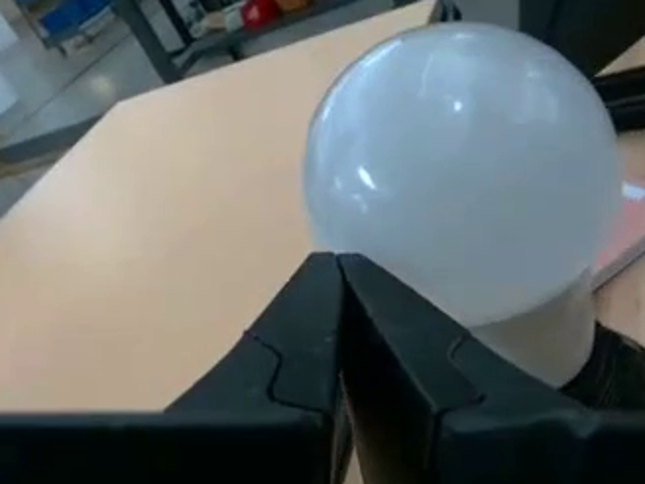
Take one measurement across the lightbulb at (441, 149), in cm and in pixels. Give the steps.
Physical size: about 5.5 cm
Endpoints: (335, 84), (601, 248)
Size in pixels = sqrt((601 - 335)^2 + (248 - 84)^2) = 312 px
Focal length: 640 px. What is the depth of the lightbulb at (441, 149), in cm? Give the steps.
Depth = focal length * physical size / size in pixels = 640 * 5.5 / 312 = 11.3 cm
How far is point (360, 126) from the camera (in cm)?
11.4
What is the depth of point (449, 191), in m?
0.104
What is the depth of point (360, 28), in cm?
102.6
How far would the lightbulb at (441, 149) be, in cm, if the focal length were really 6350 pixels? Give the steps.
Depth = focal length * physical size / size in pixels = 6350 * 5.5 / 312 = 111.9 cm
